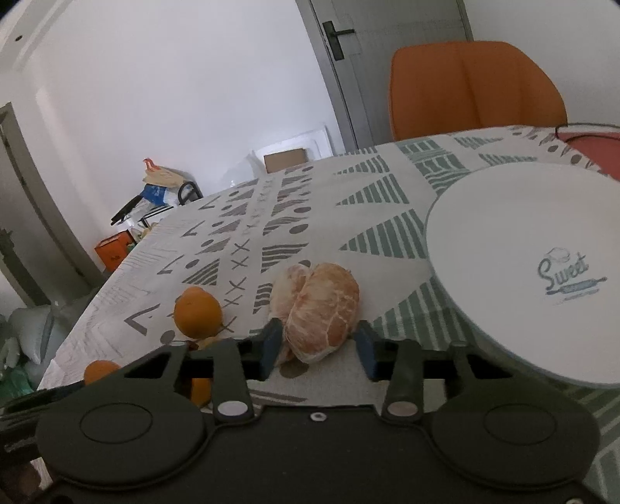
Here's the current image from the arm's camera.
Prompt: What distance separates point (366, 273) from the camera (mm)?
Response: 212 millimeters

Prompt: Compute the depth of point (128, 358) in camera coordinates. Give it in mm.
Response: 215 millimeters

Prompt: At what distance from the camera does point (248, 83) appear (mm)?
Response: 1374 millimeters

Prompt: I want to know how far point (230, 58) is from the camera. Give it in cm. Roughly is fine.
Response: 128 centimeters

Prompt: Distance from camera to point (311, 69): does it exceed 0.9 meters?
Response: yes

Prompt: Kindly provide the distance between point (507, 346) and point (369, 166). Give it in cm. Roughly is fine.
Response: 31 centimeters

